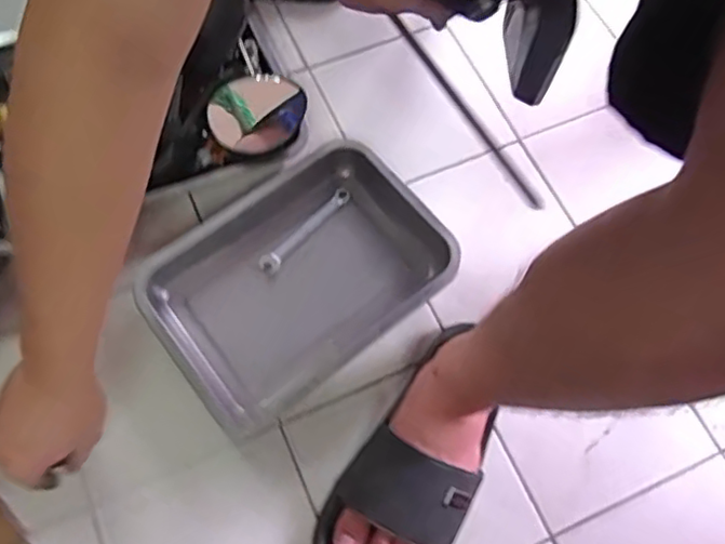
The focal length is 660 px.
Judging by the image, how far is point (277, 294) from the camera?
72.9 cm

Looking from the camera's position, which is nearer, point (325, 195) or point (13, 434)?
point (13, 434)

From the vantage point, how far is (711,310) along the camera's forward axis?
30.9cm

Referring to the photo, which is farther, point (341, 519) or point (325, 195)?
point (325, 195)

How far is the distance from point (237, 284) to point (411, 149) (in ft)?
0.89

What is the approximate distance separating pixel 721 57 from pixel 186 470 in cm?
58.3

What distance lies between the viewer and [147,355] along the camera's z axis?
0.69 m

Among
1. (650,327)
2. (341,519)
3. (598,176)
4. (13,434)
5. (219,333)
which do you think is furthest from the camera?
(598,176)

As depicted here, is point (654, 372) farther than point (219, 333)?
No

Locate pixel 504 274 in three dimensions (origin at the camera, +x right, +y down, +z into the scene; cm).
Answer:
(15.8, 0.1, 77.0)

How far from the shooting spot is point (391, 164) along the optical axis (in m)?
0.80

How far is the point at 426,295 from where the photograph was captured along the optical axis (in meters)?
0.70

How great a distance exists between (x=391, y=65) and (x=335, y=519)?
1.802ft

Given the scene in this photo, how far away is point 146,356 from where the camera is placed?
2.252ft

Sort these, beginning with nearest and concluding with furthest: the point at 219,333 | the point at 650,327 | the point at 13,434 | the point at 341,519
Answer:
the point at 650,327 < the point at 13,434 < the point at 341,519 < the point at 219,333

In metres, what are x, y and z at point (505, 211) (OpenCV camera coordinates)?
(0.166, -0.073, 0.797)

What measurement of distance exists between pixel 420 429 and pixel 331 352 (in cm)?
13.9

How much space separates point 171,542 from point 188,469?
0.222 ft

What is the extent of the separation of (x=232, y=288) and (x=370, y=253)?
15.8 cm

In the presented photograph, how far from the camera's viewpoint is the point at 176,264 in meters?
0.71

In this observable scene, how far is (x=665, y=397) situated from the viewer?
400 mm

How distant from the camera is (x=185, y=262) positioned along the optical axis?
716 millimetres

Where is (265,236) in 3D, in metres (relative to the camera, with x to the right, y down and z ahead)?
(-0.112, -0.041, 0.745)
